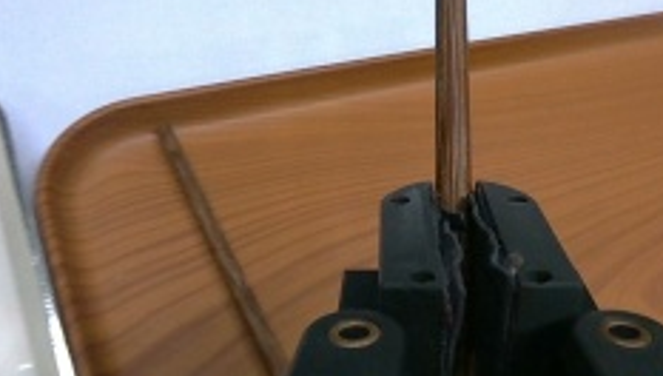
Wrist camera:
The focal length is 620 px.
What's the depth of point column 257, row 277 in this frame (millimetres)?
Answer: About 184 millimetres.
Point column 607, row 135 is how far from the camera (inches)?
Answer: About 9.7 inches.
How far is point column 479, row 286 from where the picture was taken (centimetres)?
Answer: About 8.6 centimetres.
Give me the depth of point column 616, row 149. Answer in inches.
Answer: About 9.5 inches.
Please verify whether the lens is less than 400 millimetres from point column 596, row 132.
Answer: Yes.
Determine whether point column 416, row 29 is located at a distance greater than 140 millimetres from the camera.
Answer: Yes.
